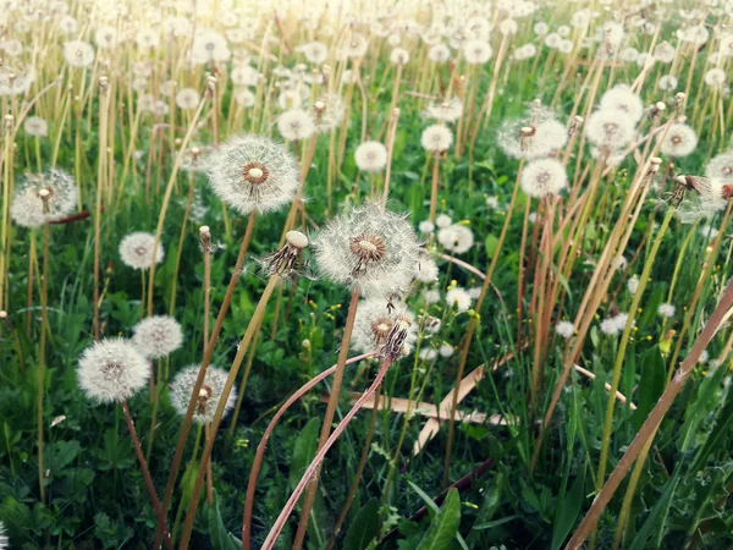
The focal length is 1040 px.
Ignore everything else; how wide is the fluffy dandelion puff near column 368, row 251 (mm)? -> Probably around 48 millimetres.
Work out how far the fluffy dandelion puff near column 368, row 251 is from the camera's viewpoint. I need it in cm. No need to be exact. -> The fluffy dandelion puff near column 368, row 251 sits about 47 centimetres away.
